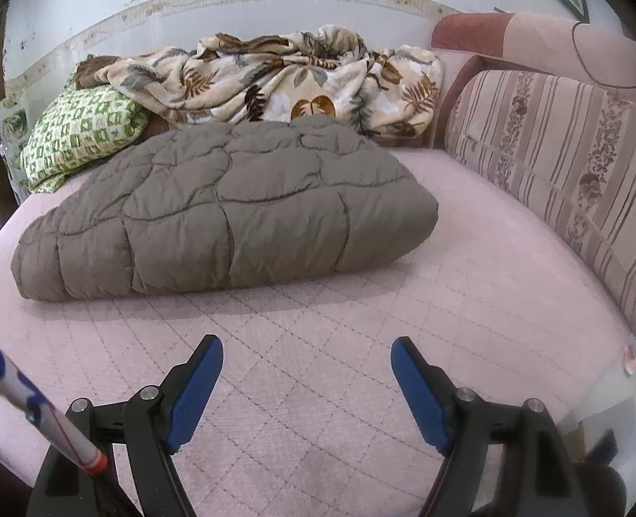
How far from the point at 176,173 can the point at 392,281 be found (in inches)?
10.00

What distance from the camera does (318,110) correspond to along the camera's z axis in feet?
1.904

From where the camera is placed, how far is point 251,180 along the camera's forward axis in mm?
231

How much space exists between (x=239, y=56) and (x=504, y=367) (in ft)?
2.800

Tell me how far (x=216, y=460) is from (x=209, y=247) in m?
0.165

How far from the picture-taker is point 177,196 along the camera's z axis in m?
0.213

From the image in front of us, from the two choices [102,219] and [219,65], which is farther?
[219,65]

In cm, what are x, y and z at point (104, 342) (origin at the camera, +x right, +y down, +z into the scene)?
(-20.7, 8.0, 18.8)

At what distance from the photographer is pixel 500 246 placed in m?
0.331

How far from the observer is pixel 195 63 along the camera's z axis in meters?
0.531

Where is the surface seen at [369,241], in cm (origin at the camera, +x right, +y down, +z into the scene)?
(4.5, -1.5, 23.5)

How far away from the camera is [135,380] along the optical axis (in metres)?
0.167

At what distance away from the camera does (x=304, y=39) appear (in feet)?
1.968

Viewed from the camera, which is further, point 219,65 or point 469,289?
point 219,65

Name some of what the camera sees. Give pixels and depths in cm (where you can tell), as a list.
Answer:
- pink bed [312,359]: 20.2 cm
- green patterned pillow [81,128]
- grey quilted garment [225,211]: 21.1 cm
- leaf-print blanket [294,76]: 57.6 cm

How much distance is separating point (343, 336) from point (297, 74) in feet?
2.165

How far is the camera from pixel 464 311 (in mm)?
240

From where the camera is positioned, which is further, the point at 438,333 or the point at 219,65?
the point at 219,65
